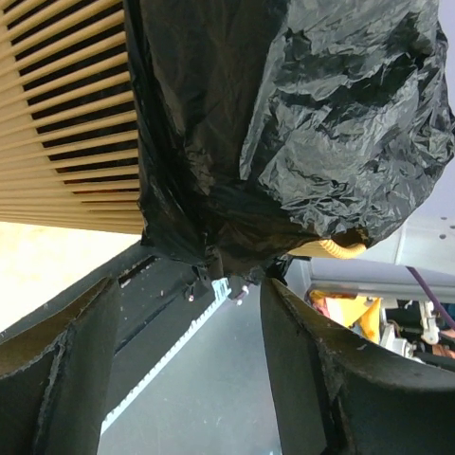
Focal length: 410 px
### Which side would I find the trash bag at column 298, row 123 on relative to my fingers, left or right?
That's right.

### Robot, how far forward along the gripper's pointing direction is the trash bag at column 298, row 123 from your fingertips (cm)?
Estimated 0.7 cm.

